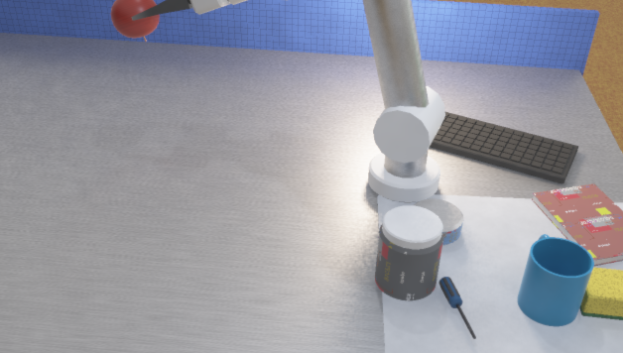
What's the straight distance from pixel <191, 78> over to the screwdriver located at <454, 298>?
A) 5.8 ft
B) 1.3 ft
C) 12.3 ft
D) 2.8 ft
D
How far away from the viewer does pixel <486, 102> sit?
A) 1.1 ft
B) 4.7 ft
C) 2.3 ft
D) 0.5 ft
B
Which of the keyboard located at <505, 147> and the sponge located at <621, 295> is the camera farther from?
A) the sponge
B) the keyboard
B
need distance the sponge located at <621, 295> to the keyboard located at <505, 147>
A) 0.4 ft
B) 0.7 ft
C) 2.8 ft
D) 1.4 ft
D
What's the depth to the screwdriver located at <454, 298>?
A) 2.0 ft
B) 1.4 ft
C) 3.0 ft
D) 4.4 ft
C
